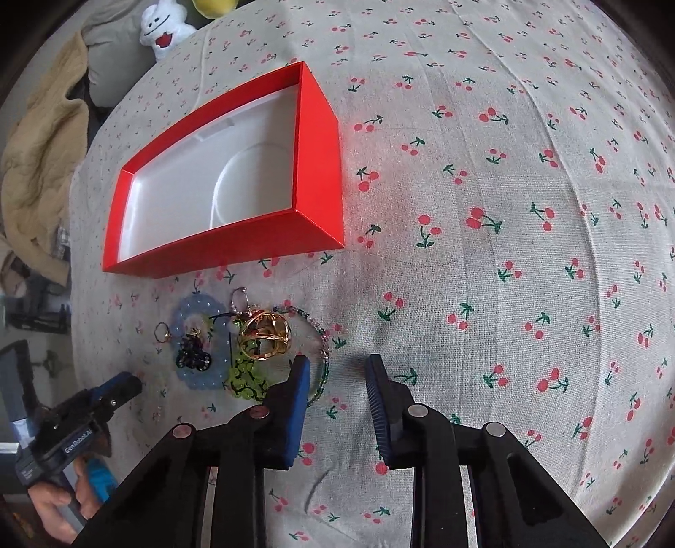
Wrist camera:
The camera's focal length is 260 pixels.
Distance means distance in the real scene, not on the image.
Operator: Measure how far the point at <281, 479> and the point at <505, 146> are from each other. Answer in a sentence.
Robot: From the point at <281, 479> to the point at <505, 146> it is 0.236 metres.
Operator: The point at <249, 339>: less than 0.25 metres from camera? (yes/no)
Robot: Yes
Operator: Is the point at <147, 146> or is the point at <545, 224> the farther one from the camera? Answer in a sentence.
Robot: Comparing the point at <545, 224> and the point at <147, 146>, the more distant object is the point at <147, 146>.
